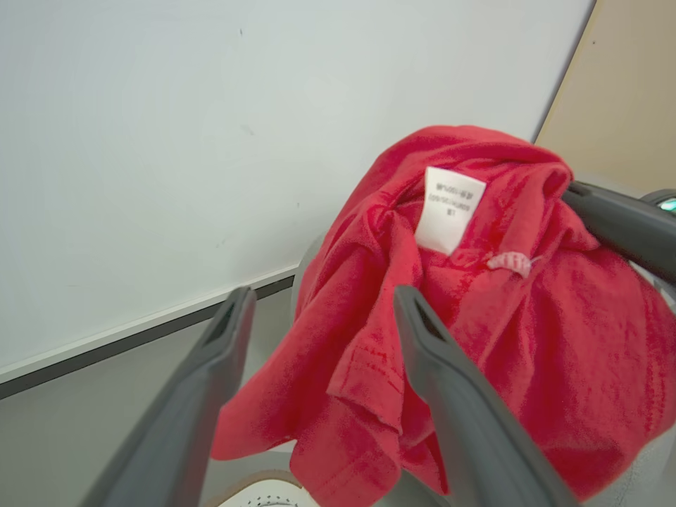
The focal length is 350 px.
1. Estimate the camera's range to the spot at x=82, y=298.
0.585 metres
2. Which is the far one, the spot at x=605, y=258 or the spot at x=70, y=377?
The spot at x=70, y=377
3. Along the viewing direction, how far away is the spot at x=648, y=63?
0.942 metres
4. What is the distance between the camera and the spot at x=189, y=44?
0.524 metres
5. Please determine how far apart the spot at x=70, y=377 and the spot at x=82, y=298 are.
0.194 metres
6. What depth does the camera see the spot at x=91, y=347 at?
0.633 metres
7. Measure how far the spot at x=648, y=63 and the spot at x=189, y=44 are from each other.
1.158 metres
